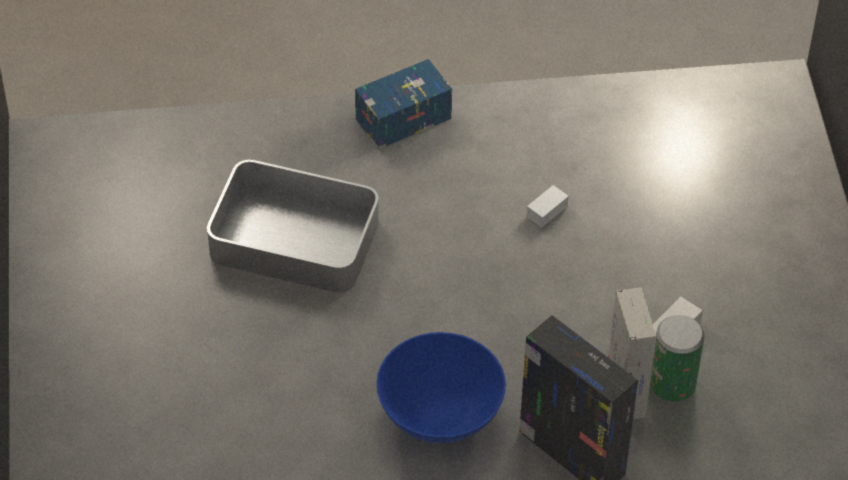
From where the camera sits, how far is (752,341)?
3394 mm

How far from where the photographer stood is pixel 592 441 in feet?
10.34

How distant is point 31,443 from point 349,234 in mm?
572

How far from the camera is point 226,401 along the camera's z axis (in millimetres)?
3318

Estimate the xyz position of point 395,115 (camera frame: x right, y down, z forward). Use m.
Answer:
(-0.043, -0.188, 3.582)

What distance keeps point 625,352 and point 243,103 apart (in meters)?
0.82

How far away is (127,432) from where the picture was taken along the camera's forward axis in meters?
3.28

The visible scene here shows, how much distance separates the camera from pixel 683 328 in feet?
10.68

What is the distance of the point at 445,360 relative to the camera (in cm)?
333.4

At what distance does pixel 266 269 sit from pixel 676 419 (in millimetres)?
634

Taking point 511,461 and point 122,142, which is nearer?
point 511,461

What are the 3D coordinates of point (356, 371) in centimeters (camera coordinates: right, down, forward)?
(-9.6, 18.6, 335.4)

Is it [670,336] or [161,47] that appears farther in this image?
[161,47]

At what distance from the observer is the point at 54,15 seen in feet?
15.34

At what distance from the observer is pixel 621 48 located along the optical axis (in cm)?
463.4

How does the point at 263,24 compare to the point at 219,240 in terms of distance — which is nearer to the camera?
the point at 219,240

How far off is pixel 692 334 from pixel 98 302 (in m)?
0.86

